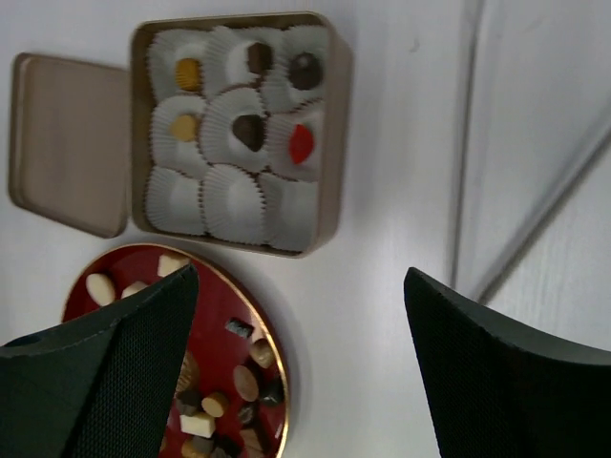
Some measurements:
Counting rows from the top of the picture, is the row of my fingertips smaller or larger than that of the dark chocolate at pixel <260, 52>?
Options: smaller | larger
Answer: larger
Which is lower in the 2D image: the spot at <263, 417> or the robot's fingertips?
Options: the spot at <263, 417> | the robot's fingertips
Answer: the spot at <263, 417>
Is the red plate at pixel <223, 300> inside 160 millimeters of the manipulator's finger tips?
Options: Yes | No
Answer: No
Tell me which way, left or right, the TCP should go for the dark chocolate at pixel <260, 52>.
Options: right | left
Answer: left
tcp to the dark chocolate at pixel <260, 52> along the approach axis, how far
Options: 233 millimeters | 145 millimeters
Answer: 233 millimeters
